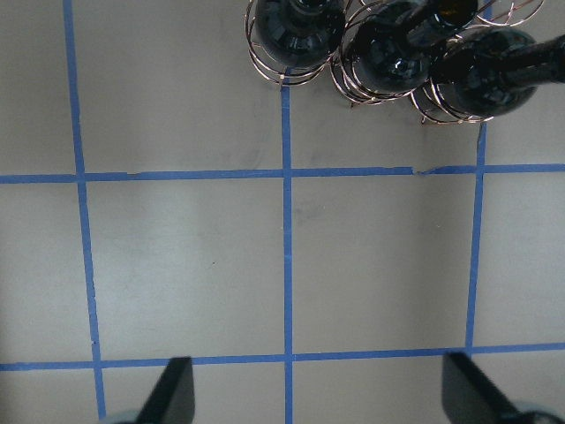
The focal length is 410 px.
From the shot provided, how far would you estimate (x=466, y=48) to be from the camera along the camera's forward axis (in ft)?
1.084

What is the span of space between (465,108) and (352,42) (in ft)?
0.359

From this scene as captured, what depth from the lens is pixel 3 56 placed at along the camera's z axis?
0.456 metres

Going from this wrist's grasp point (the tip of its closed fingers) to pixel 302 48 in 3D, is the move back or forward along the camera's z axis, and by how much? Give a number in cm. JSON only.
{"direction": "forward", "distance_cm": 14.6}

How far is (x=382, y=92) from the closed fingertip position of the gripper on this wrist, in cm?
25.6

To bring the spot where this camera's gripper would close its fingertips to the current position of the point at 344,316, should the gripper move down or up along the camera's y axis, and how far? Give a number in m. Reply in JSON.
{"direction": "down", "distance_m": 0.078}

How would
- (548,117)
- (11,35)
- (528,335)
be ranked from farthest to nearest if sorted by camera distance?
1. (528,335)
2. (548,117)
3. (11,35)

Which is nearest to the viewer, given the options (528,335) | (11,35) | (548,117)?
(11,35)

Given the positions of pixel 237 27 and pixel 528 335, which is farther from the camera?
pixel 528 335

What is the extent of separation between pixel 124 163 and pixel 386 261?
33.9 cm

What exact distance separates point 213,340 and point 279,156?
248 millimetres

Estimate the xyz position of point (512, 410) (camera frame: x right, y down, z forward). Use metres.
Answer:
(0.061, 0.055, 0.111)

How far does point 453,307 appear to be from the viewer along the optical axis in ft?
1.735

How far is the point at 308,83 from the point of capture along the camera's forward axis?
0.475 metres

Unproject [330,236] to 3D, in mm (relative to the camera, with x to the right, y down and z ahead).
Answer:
(53, 34, 506)

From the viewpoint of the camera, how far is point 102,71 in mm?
463

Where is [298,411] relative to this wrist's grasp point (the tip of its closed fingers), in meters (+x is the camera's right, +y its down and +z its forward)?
(0.004, 0.209, 0.383)

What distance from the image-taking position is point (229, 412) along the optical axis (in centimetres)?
53.8

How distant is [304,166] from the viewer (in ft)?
1.610

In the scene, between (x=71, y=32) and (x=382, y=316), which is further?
(x=382, y=316)

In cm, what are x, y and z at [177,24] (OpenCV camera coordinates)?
(-12.5, -20.8, 45.9)

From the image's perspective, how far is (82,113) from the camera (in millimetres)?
469

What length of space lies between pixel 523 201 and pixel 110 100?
513 millimetres

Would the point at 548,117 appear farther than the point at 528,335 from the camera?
No

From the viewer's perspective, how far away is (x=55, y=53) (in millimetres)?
458

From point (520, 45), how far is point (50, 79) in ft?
1.550

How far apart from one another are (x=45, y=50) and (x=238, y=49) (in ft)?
0.712
